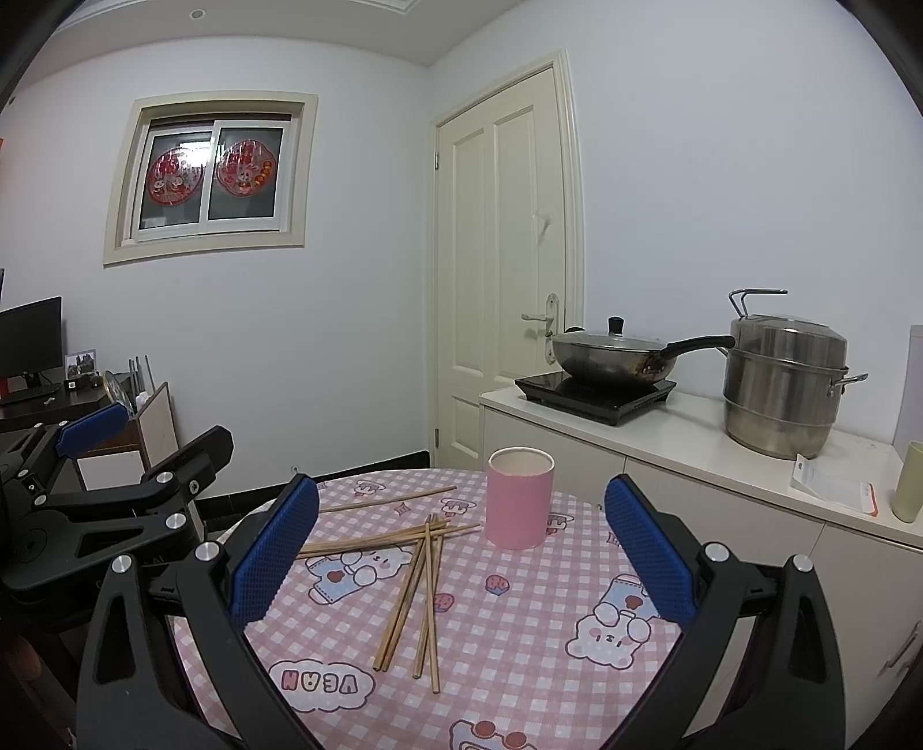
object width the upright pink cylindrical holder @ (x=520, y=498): 79 mm.
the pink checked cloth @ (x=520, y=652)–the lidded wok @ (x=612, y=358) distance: 588 mm.
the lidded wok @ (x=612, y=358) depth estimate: 689 mm.
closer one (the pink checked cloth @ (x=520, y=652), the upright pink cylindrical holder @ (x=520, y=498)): The pink checked cloth.
